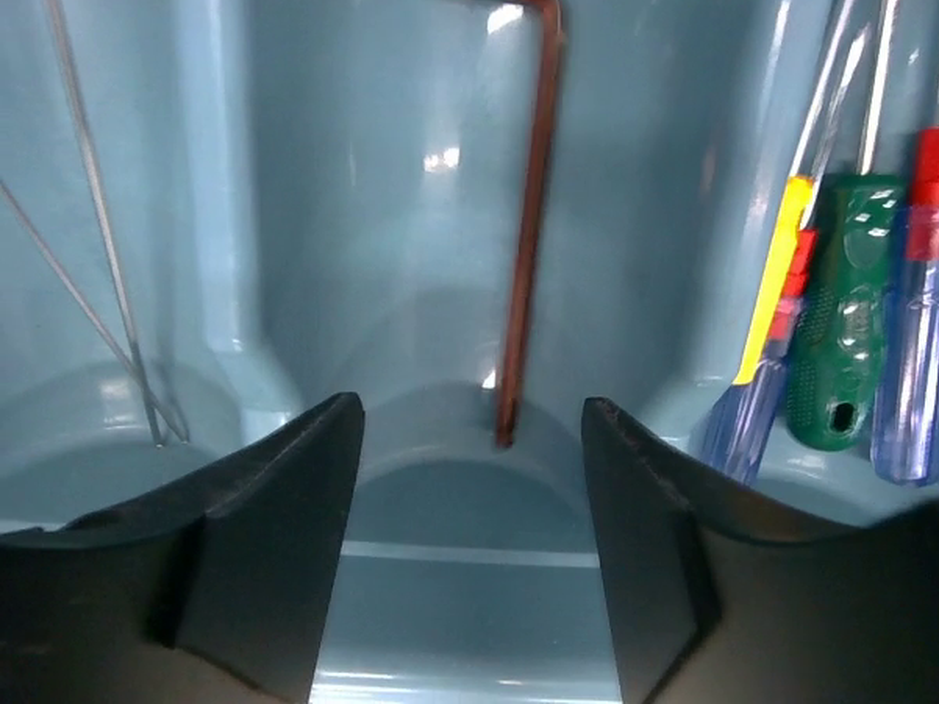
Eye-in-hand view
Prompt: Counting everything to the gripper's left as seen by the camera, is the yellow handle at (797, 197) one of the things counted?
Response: no

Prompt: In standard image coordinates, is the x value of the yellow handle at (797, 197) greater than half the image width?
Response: yes

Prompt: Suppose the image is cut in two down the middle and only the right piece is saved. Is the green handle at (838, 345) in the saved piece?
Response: yes

